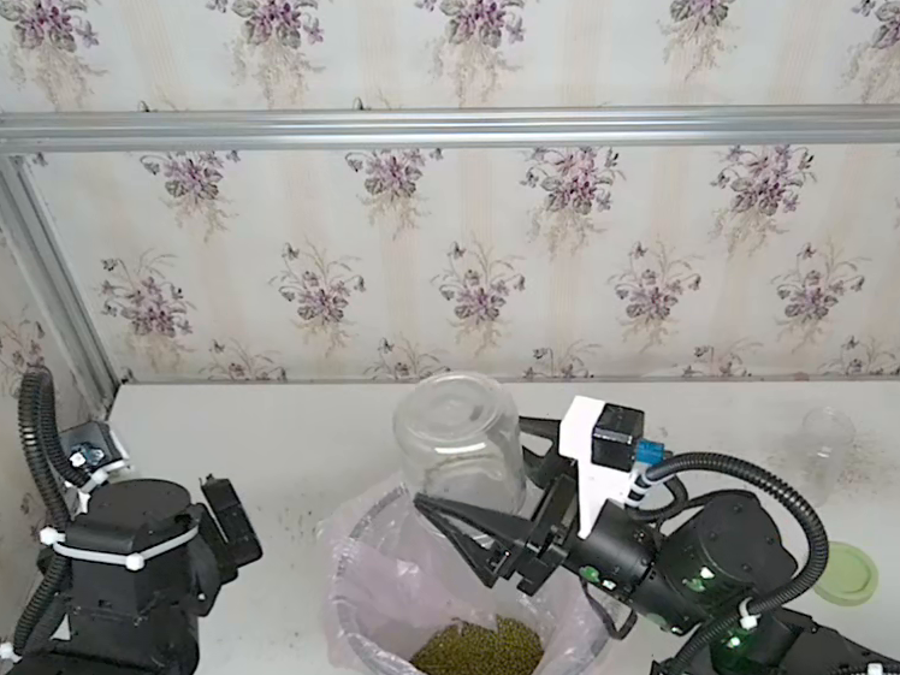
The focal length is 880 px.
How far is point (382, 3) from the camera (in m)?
0.90
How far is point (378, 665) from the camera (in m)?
0.67
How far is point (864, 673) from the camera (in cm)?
52.3
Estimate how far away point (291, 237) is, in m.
1.10
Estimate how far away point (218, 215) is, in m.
1.08
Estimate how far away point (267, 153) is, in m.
1.02
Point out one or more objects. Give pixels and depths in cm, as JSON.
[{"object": "green mung beans pile", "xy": [499, 651], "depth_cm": 92.5}]
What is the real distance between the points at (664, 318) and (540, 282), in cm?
18.4
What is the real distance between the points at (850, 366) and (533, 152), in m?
0.58
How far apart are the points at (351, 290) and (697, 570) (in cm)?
76.2
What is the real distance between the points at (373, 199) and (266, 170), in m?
0.13
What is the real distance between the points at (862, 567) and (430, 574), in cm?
52.8
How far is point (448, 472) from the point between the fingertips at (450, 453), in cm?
4.3
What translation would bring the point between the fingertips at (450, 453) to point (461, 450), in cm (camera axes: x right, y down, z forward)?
1.0, -0.1, -6.0
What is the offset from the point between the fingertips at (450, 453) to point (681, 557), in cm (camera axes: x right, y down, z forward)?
14.7, 6.6, -6.6
